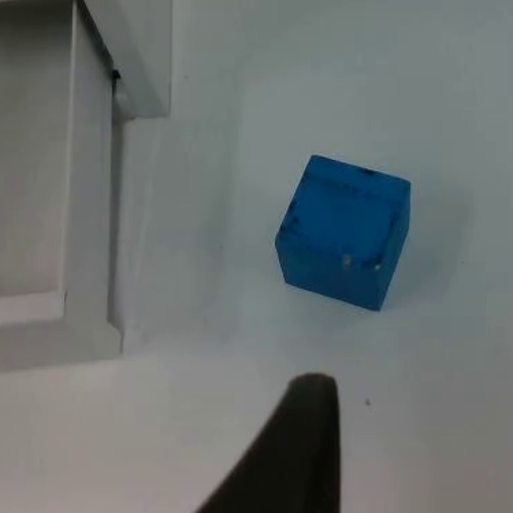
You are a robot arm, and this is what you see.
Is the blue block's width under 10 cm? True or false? true
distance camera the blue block 37.3 cm
